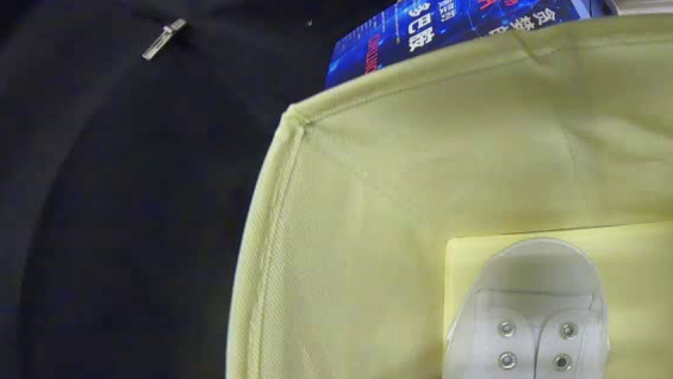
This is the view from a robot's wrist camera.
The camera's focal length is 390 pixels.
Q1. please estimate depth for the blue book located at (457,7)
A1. ~333 mm

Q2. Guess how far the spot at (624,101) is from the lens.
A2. ~104 mm

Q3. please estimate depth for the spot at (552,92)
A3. ~112 mm

